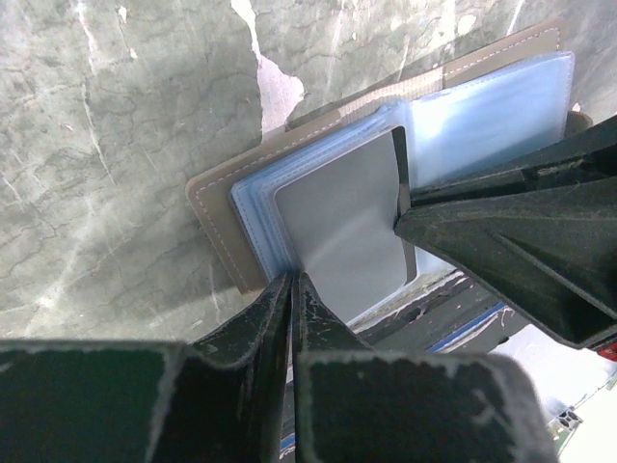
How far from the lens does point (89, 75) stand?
94 millimetres

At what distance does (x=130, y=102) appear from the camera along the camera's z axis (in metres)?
0.101

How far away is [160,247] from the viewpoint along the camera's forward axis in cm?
12.7

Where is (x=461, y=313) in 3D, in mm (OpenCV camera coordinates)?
(104, 54, 255)

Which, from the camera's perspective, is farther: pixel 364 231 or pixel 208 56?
pixel 364 231

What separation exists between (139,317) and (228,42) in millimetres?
98

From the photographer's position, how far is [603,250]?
0.389 feet

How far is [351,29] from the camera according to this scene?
12.1cm

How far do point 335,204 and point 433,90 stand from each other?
0.060 meters

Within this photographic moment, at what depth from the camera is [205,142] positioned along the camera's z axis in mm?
116

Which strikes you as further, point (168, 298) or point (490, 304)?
point (490, 304)

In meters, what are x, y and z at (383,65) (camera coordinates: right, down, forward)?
(0.027, -0.060, 0.133)

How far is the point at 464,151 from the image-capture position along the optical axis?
0.160 metres

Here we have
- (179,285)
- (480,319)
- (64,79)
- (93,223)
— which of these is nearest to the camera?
(64,79)

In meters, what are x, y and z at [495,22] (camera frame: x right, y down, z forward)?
(0.074, -0.083, 0.147)

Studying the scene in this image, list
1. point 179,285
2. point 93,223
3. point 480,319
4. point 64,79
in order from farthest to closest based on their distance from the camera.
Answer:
point 480,319
point 179,285
point 93,223
point 64,79

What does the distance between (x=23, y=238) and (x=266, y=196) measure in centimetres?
7.1

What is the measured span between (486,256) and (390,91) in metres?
0.072

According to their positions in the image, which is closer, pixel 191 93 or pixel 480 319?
pixel 191 93

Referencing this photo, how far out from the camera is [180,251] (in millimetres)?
131

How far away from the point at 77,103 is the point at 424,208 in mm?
121

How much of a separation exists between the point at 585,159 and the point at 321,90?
0.092 meters

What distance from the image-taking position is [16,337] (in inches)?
4.64
